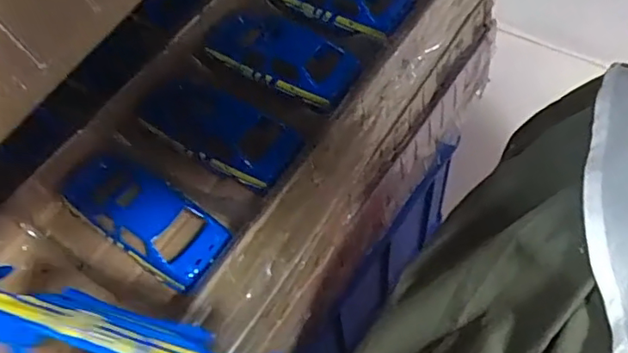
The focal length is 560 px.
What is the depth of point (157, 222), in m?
0.357
